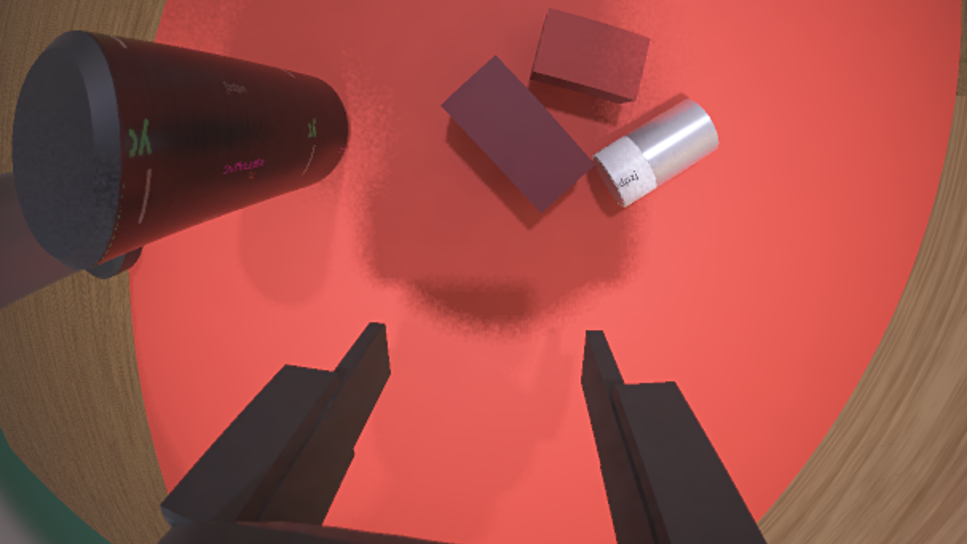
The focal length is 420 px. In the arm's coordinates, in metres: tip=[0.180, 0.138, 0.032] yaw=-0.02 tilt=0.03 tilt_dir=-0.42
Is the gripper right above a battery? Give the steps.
Battery: at (656, 152)
Spot straight below the gripper: (490, 287)
Error right in the image ≈ 0.067 m
Error up in the image ≈ 0.066 m
Image right, in the arm's axes = (cos(yaw), sin(yaw)) = (cos(-0.02), sin(-0.02)) = (1.000, -0.020)
Image up, in the arm's axes = (-sin(yaw), cos(yaw)) = (0.020, 1.000)
Move = error right × image right + error up × image up = 0.067 × (1.000, -0.020) + 0.066 × (0.020, 1.000) = (0.068, 0.065) m
Goal = tip + move = (0.180, 0.138) + (0.068, 0.065) = (0.248, 0.203) m
Length of the move = √(0.068² + 0.065²) = 0.094 m
Lined up (within 0.02 m)? 0.094 ≥ 0.02, so no
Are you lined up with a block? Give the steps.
Block: at (517, 133)
Spot straight below the gripper: (490, 287)
Error right in the image ≈ 0.012 m
Error up in the image ≈ 0.071 m
Image right, in the arm's axes = (cos(yaw), sin(yaw)) = (cos(-0.02), sin(-0.02)) = (1.000, -0.020)
Image up, in the arm's axes = (-sin(yaw), cos(yaw)) = (0.020, 1.000)
Move = error right × image right + error up × image up = 0.012 × (1.000, -0.020) + 0.071 × (0.020, 1.000) = (0.013, 0.071) m
Goal = tip + move = (0.180, 0.138) + (0.013, 0.071) = (0.193, 0.209) m
Length of the move = √(0.013² + 0.071²) = 0.072 m
Lined up (within 0.02 m)? 0.072 ≥ 0.02, so no
